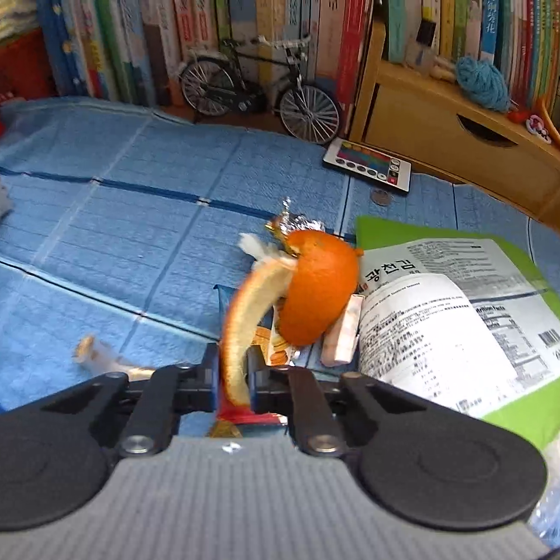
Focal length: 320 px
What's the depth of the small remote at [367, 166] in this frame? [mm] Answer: ~265mm
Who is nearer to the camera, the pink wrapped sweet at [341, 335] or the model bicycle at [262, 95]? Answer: The pink wrapped sweet
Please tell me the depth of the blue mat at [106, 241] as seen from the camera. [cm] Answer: ~23.6cm
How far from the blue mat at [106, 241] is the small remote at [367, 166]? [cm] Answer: ~23.5cm
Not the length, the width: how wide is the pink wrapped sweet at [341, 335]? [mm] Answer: ~16mm
